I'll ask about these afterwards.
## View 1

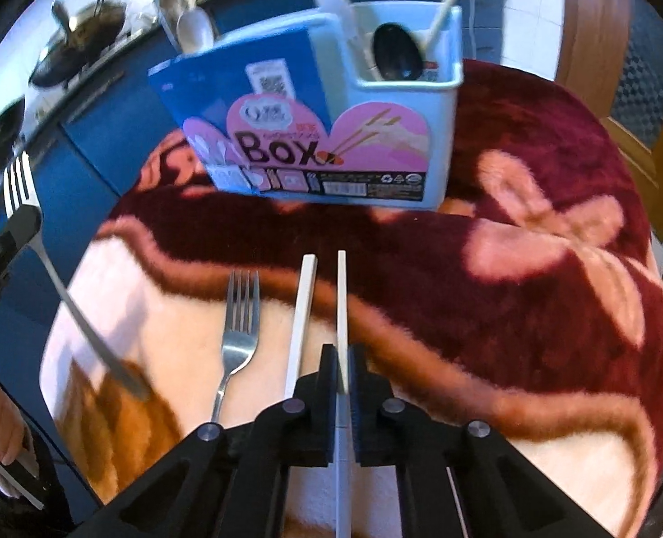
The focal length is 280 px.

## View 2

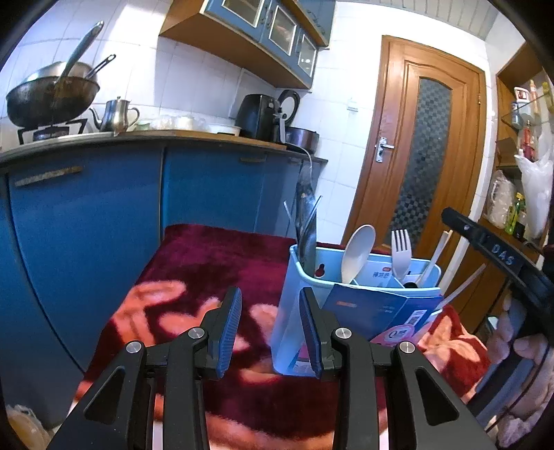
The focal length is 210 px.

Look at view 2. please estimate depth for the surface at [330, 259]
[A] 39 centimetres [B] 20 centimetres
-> [B]
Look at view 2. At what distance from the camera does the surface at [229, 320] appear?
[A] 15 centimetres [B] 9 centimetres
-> [B]
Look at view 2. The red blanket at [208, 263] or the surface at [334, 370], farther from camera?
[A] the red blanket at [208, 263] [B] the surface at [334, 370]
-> [A]
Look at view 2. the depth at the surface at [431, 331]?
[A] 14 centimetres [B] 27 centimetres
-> [B]
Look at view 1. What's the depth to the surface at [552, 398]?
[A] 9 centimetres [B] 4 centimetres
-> [A]
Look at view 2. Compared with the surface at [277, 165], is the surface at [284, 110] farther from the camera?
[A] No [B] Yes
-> [B]
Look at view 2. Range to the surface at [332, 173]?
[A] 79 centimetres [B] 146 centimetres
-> [B]
